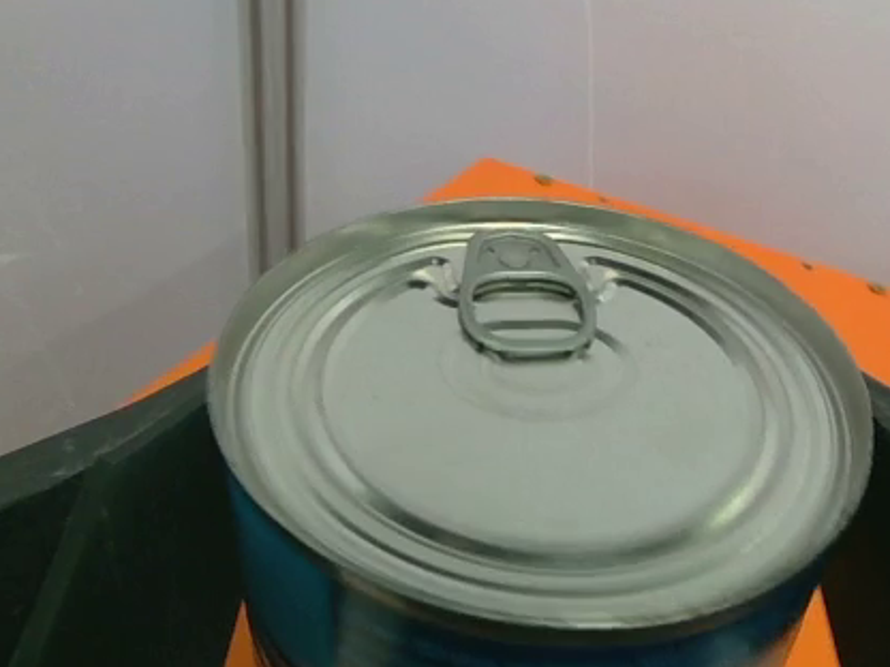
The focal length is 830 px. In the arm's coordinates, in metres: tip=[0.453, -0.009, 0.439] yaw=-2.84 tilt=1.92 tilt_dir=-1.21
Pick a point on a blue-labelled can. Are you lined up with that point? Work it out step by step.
Blue-labelled can: at (546, 445)
Spot straight below the gripper: (527, 363)
Error right in the picture ≈ -0.002 m
Error up in the picture ≈ -0.049 m
Picture right, in the arm's axes = (cos(yaw), sin(yaw)) = (cos(-2.84), sin(-2.84)) = (-0.955, -0.297)
Picture up, in the arm's axes = (-sin(yaw), cos(yaw)) = (0.297, -0.955)
Move = error right × picture right + error up × picture up = -0.002 × (-0.955, -0.297) + (-0.049) × (0.297, -0.955) = (-0.013, 0.047) m
New position = tip + move = (0.453, -0.009) + (-0.013, 0.047) = (0.440, 0.038) m
Length of the move = √((-0.013)² + 0.047²) = 0.049 m
Lined up (within 0.02 m)? 0.049 ≥ 0.02, so no
